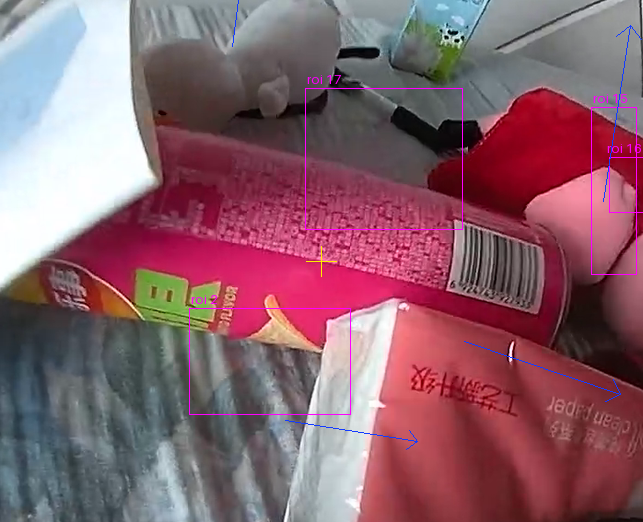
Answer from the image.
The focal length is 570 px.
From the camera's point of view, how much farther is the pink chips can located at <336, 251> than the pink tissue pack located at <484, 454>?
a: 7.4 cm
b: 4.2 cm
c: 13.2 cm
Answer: a
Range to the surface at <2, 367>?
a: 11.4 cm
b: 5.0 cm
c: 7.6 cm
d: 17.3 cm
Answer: d
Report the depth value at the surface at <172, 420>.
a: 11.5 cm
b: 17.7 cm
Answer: b
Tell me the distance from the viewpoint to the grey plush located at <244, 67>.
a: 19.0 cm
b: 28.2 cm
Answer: b
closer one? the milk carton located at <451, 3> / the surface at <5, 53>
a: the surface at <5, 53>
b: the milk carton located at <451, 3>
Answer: a
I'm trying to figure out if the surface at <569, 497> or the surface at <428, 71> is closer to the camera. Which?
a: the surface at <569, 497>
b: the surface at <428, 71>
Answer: a
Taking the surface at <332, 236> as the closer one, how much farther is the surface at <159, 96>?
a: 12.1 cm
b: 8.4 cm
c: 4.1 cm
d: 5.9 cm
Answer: b
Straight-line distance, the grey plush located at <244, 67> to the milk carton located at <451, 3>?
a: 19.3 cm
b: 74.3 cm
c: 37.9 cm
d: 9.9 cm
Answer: a
